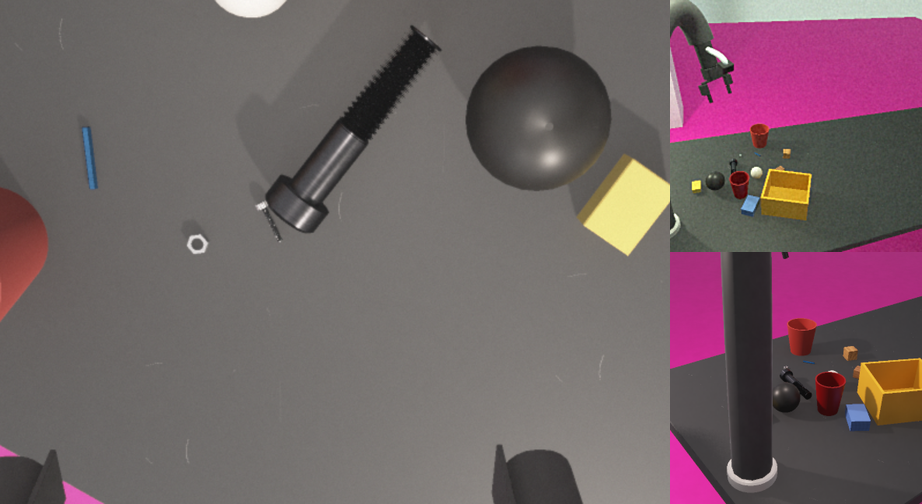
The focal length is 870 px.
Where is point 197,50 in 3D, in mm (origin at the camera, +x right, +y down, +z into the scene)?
(-69, -101, 437)

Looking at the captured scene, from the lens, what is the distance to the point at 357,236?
1.491ft

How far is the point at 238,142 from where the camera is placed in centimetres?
44.7

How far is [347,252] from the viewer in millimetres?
457

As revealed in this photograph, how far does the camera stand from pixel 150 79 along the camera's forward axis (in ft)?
1.453

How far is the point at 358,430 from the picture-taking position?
481 mm

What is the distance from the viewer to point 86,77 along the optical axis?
0.445m

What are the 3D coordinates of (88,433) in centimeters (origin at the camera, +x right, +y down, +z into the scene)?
(-13.8, 10.2, 49.4)

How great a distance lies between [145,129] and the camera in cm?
44.9

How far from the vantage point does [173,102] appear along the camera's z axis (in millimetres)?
445

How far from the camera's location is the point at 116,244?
18.32 inches
